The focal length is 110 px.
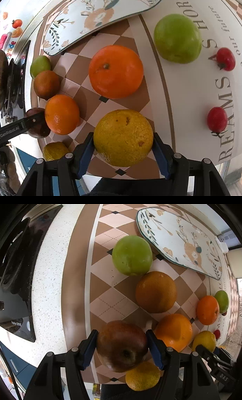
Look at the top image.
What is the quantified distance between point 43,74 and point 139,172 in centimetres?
22.4

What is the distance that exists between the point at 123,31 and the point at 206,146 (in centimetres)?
20.8

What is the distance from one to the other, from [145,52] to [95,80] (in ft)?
0.26

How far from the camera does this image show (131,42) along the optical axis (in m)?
0.14

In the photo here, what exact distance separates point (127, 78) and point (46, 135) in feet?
0.62

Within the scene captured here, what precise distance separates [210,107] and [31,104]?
41.6 cm

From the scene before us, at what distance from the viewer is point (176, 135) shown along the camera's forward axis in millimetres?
117

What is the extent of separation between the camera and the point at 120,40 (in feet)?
0.48

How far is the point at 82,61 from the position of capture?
6.71 inches

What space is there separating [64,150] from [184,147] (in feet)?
0.63

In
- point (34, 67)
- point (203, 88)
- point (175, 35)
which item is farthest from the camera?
point (34, 67)

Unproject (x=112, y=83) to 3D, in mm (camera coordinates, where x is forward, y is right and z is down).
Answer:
(103, -8, -14)

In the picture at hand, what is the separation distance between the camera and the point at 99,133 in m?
0.09

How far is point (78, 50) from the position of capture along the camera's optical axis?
6.91 inches

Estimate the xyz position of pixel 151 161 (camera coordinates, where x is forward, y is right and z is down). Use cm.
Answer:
(12.6, 4.3, 8.7)

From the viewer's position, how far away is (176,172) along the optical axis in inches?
1.96

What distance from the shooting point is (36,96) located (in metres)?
0.23

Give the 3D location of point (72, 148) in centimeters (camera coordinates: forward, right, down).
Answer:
(17.6, -9.5, 9.7)

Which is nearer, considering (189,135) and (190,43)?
(190,43)

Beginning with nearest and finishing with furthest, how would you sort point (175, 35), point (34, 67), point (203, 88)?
point (175, 35) → point (203, 88) → point (34, 67)

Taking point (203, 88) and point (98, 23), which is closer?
point (203, 88)

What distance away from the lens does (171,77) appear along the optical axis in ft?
0.40
